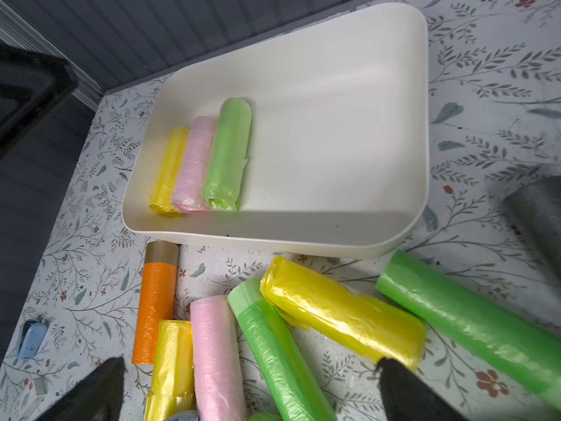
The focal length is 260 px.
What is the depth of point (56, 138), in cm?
63.8
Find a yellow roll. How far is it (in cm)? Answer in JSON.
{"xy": [343, 319], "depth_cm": 22.7}
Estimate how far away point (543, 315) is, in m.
0.21
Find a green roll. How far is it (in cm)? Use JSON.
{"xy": [227, 155], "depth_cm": 34.5}
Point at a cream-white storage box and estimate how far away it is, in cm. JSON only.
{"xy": [335, 119], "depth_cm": 34.3}
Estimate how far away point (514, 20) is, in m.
0.29
